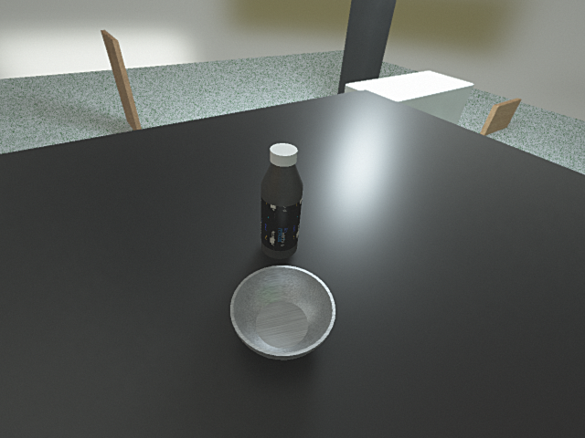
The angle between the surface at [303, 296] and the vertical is 44°.
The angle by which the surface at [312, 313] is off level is 40°.
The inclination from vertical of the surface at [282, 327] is 90°.
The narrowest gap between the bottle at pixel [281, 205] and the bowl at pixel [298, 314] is 5cm.
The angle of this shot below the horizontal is 39°.
